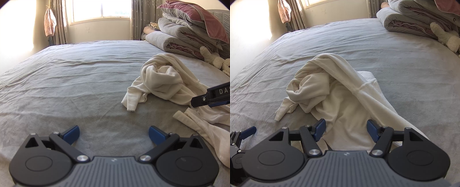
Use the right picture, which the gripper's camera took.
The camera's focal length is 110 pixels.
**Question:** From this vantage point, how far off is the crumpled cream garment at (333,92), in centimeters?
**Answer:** ~19.5 centimeters

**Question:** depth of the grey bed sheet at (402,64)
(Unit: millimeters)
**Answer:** ~266 millimeters

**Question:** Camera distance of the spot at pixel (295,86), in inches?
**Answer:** ~7.7 inches

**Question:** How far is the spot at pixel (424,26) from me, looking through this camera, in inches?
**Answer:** ~16.4 inches

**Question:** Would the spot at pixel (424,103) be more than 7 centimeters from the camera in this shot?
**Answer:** yes

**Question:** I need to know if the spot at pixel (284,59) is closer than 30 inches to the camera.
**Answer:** yes

